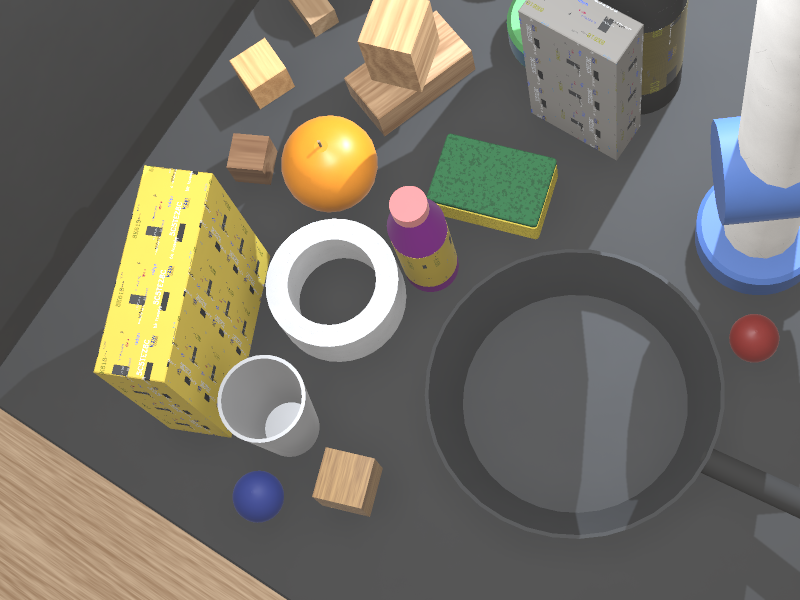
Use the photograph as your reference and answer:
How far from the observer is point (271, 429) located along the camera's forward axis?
1.214m

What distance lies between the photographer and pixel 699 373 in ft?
3.795

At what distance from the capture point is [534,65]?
1.173 metres

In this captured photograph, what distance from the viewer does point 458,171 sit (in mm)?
1227

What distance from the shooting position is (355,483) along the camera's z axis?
1151 mm

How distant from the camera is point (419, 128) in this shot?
50.56 inches

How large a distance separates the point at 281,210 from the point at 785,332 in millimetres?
451

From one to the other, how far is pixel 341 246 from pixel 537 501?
27.4 centimetres

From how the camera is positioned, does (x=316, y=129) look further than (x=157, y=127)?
No

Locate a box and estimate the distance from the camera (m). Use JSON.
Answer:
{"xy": [182, 299], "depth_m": 1.058}

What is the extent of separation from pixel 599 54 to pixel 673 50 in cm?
11.5

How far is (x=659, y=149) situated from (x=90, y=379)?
54.0cm

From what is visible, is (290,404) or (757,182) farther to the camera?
(290,404)

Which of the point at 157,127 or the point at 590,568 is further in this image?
the point at 157,127

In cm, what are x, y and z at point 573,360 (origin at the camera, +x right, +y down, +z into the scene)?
(14.6, 5.1, 119.4)

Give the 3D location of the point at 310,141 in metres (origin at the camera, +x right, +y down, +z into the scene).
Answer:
(-0.076, -0.135, 1.211)

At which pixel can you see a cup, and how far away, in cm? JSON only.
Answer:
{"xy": [268, 406], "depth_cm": 120.8}

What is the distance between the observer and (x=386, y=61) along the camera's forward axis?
1.215 metres

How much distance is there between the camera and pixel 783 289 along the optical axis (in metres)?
1.183
